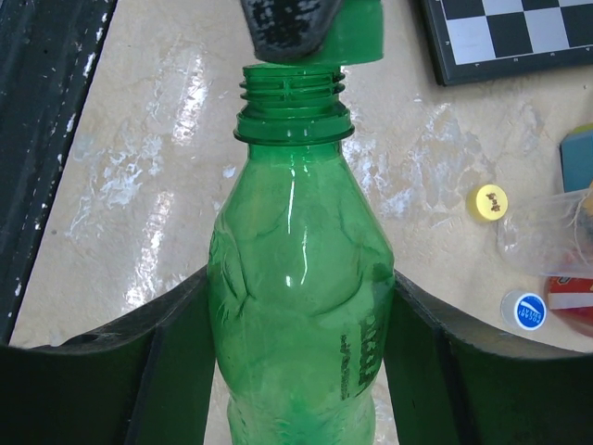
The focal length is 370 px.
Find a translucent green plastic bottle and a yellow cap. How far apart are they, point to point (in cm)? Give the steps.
Translucent green plastic bottle: pixel (301, 263), depth ≈ 9.4 cm
Yellow cap: pixel (486, 199), depth ≈ 28.6 cm
Offset across the image ≈ 14.9 cm
Depth offset = 28.6 − 9.4 = 19.2 cm
Distance = √(offset across the image² + depth offset²) = √(14.9² + 19.2²) = 24.3 cm
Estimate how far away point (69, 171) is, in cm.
24.6
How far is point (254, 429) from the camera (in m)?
0.12
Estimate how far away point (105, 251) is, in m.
0.25
